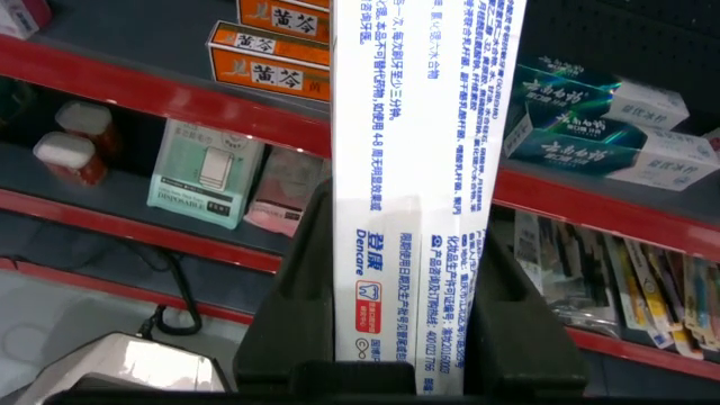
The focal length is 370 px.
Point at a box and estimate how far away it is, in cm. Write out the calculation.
Location: (268, 61)
Endpoints: (265, 89), (275, 34)
Size in the image = √((275 − 265)² + (89 − 34)²) = 56 px
Real size ≈ 5.2 cm
Distance = focal length × real size / size in the image = 370 × 5.2 / 56 = 34.4 cm
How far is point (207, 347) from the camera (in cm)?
108.9
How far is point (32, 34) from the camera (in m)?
0.364
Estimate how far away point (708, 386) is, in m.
1.118
